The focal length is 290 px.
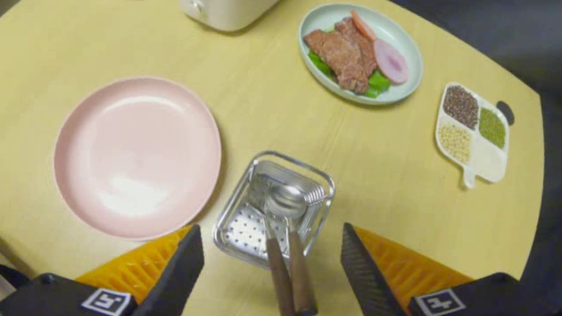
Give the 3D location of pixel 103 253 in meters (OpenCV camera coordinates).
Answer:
(-0.213, 0.141, 0.290)

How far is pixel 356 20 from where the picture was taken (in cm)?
40.7

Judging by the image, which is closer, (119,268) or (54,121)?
(119,268)

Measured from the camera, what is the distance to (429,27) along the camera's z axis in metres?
0.49

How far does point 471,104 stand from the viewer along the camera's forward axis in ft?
1.33

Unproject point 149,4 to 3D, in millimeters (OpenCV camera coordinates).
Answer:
(-238, -301, 411)

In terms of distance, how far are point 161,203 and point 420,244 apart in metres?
0.33

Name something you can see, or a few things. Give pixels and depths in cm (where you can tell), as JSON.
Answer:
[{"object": "fork", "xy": [314, 197]}, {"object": "yellow table", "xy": [62, 44], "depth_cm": 36.6}, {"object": "pink plate", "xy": [137, 154], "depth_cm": 33.1}, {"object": "metal cutlery holder", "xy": [275, 210]}]

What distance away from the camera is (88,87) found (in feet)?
1.16

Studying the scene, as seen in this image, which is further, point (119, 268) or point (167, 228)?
point (167, 228)

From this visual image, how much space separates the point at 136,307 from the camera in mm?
74

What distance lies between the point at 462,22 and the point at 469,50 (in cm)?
9.0

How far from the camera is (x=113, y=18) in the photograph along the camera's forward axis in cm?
39.5

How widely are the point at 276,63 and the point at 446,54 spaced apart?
13.56 inches

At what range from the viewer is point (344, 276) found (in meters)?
0.33

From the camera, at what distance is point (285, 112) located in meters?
0.38

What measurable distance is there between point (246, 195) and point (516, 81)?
0.63m

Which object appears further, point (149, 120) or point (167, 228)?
point (149, 120)
